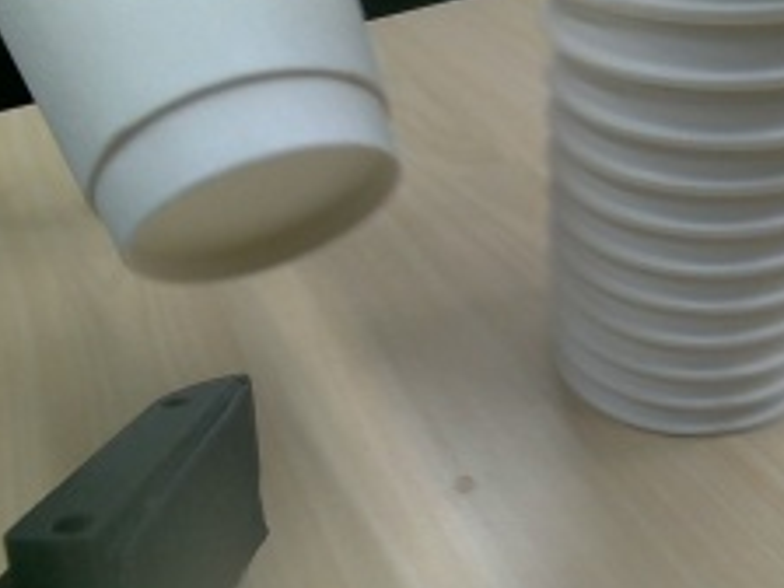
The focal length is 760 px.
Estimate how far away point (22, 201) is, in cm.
37.9
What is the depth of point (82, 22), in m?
0.129
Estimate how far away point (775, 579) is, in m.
0.193
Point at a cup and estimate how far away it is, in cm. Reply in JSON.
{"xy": [194, 54], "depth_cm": 12.7}
